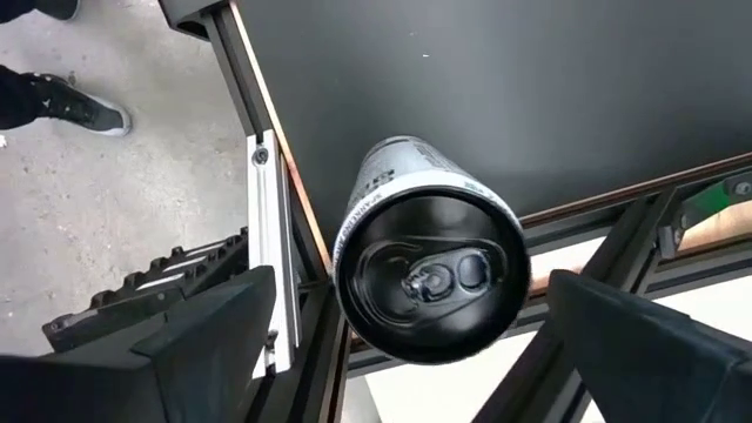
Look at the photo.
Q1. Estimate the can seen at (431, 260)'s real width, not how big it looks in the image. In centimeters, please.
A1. Around 5.8 cm.

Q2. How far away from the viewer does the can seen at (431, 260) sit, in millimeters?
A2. Around 107 mm.

